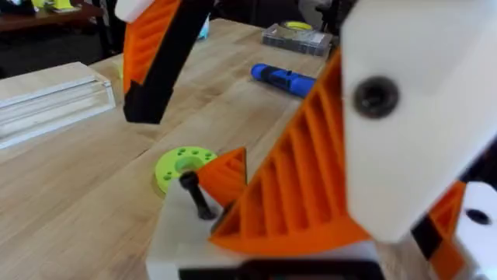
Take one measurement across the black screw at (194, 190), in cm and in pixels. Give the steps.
True size ≈ 2.5 cm
Endpoints: (185, 172), (209, 220)
Apparent size = √((209 − 185)² + (220 − 172)²) = 54 px
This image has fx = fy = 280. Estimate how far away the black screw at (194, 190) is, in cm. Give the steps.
Distance from the camera = focal length × true size ÷ apparent size = 280 × 2.5 ÷ 54 = 13.0 cm
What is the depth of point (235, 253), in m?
0.115
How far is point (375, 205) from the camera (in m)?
0.081
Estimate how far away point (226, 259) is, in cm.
10.7
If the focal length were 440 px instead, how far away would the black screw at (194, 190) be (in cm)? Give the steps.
Distance from the camera = focal length × true size ÷ apparent size = 440 × 2.5 ÷ 54 = 20.4 cm
